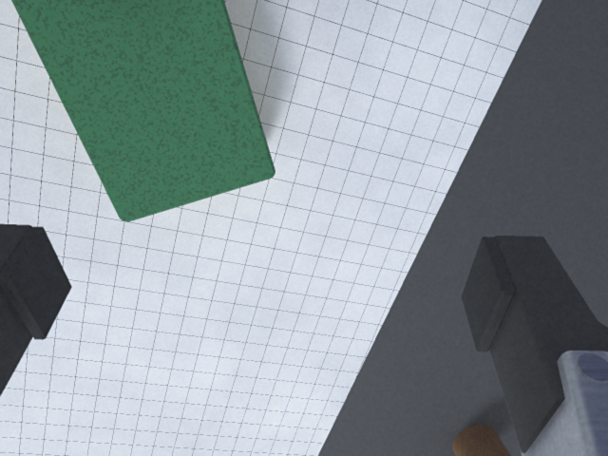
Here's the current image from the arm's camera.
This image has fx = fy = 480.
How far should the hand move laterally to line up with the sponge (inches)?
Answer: left by 1.6
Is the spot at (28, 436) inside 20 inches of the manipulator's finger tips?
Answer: Yes
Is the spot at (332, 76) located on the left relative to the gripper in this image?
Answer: No
